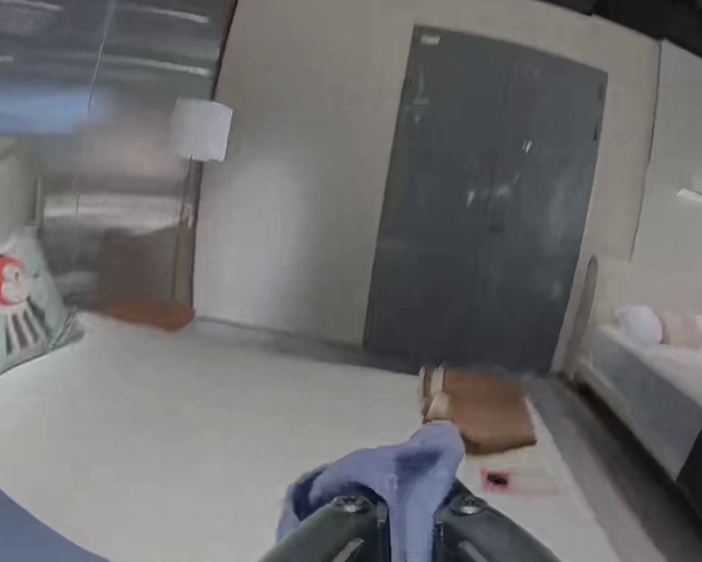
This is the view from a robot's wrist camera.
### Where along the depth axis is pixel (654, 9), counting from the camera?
Somewhere near 1992 millimetres.

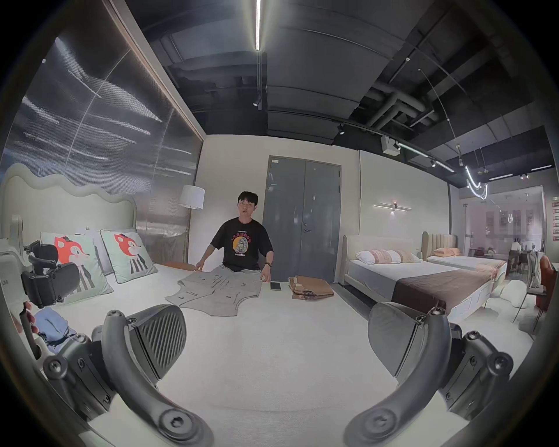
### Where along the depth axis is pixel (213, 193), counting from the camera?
Somewhere near 2886 millimetres.

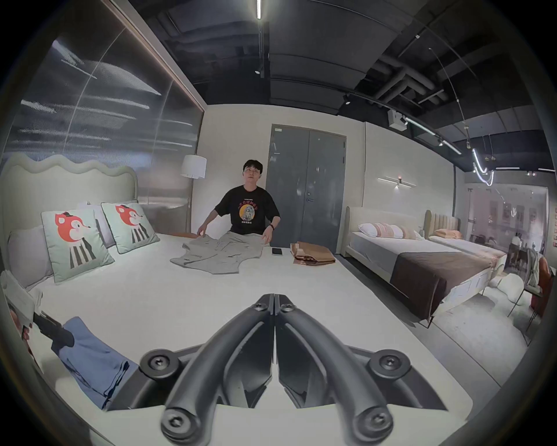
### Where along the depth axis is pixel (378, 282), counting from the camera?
Somewhere near 1823 millimetres.

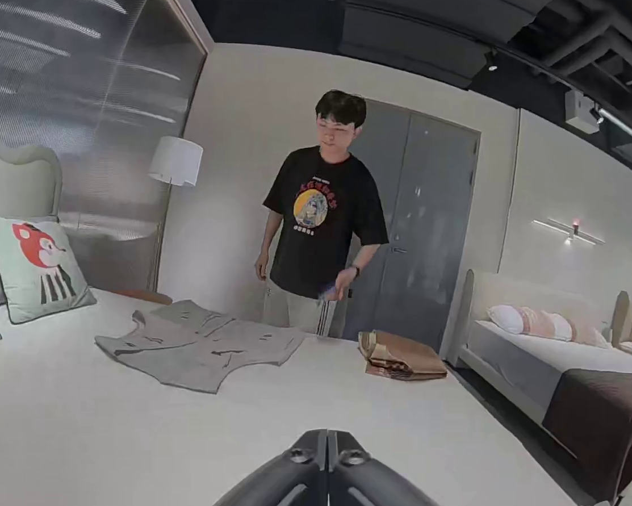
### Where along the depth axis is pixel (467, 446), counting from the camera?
Somewhere near 577 millimetres.

